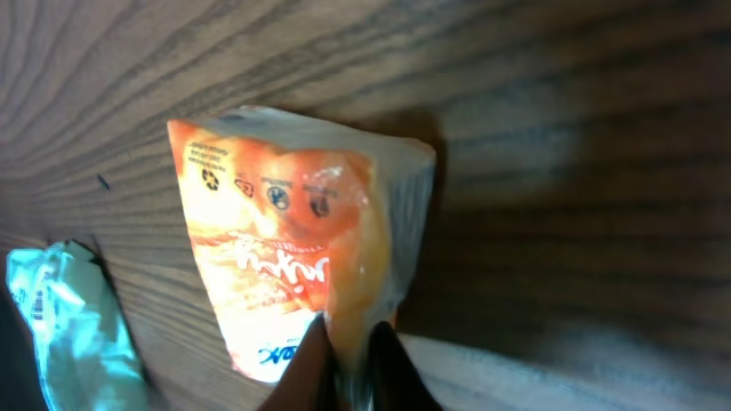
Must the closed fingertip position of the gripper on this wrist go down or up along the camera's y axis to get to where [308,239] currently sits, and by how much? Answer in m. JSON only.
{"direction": "up", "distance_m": 0.028}

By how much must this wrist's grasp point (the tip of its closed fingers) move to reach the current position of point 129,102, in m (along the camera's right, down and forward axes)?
(-0.082, -0.071, 0.036)

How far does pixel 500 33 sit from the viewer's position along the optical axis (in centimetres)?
6.6

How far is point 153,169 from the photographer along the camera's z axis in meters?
0.14

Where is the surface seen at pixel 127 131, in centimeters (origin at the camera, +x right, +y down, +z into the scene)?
(-8.8, -2.7, 13.8)

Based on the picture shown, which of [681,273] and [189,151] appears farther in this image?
[189,151]

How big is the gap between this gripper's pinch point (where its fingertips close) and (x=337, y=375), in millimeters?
20

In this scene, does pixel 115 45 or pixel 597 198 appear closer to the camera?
pixel 597 198

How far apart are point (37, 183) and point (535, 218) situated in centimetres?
24.5

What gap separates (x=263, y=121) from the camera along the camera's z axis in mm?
88

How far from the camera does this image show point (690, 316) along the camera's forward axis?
66 mm

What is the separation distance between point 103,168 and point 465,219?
0.502 feet

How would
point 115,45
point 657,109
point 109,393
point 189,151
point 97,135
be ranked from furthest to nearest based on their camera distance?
point 109,393 > point 97,135 > point 115,45 > point 189,151 > point 657,109

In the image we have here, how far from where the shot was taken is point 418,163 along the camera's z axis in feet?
0.25

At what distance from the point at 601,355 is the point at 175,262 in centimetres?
14.7

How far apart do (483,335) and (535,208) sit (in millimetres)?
35

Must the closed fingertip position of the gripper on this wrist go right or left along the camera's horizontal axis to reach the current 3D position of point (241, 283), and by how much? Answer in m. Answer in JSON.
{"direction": "left", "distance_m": 0.029}

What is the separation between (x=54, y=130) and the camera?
0.551 feet

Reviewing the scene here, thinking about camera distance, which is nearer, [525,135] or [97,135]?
[525,135]

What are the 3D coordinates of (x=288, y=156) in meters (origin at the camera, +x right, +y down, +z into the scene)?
(-0.014, -0.009, 0.072)

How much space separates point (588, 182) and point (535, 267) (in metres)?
0.02

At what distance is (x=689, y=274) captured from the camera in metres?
0.06

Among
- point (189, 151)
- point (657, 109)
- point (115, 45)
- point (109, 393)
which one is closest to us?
point (657, 109)

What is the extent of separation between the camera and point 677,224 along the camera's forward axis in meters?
0.06

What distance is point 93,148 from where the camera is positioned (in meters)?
0.15

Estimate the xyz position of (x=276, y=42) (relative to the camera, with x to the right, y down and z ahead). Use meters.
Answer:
(-0.021, -0.040, 0.091)
